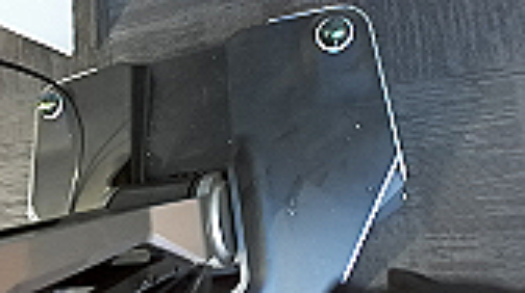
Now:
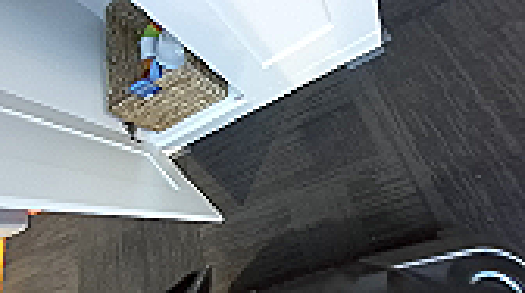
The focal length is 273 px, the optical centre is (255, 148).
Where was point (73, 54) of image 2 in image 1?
out of view
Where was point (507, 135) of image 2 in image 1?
out of view
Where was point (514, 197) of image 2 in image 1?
[390, 30]
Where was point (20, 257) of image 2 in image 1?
out of view
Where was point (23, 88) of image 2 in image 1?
out of view
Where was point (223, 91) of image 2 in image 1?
out of view
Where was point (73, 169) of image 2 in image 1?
out of view
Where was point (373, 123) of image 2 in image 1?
out of view
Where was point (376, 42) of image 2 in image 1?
out of view
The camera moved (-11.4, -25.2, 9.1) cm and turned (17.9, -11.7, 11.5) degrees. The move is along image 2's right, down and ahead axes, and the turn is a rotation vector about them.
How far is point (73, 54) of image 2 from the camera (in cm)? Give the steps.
Same point in image 1: out of view, so can't triangulate
Estimated depth ≈ 87.7 cm
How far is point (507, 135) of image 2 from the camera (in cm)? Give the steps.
Same point in image 1: out of view, so can't triangulate
Estimated depth ≈ 57.8 cm
